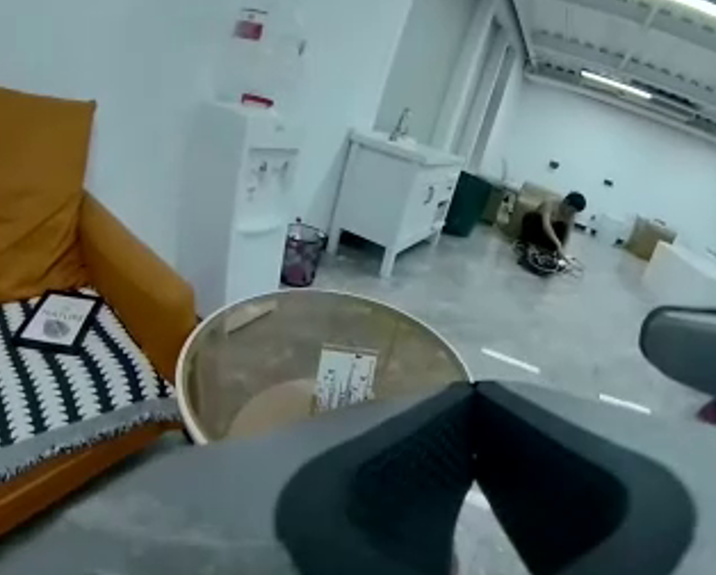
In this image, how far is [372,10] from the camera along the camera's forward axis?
1.491 meters

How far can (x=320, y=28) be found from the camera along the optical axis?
1.330 meters

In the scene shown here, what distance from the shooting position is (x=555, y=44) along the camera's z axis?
3277 mm

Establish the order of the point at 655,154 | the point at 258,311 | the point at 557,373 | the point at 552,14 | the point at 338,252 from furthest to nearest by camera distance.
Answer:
the point at 655,154 > the point at 552,14 > the point at 338,252 > the point at 557,373 > the point at 258,311

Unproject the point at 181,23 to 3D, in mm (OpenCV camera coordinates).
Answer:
(-629, -788, 907)

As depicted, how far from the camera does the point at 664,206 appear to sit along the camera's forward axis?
349.2 cm

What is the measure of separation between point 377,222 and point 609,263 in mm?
3187

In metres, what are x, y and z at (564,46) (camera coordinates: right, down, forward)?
(2.599, -3.146, 3.225)

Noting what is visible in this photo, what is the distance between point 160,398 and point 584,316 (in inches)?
96.09

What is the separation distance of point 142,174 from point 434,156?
4.888 feet

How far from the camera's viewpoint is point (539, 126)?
4064 mm

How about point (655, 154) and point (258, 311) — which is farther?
point (655, 154)

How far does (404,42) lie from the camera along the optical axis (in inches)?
79.78

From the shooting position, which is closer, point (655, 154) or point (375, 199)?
point (375, 199)

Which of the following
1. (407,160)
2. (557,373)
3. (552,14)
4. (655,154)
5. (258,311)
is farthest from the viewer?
(655,154)

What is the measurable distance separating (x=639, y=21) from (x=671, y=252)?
7.761 feet

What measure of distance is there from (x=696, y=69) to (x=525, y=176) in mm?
2785

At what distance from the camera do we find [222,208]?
1.164 metres

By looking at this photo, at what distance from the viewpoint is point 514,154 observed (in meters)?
4.399

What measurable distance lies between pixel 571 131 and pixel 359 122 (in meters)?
3.733

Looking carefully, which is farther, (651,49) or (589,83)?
(589,83)

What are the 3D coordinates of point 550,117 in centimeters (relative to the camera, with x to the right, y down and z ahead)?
(267.5, -238.1, 393.6)

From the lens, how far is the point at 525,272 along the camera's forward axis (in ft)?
8.755
